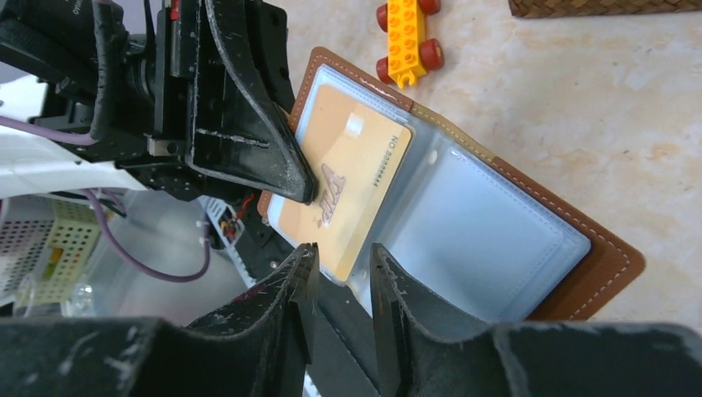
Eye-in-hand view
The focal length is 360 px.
Fingertips to the brown wallet at <610, 266>: how far?

approximately 9.5 cm

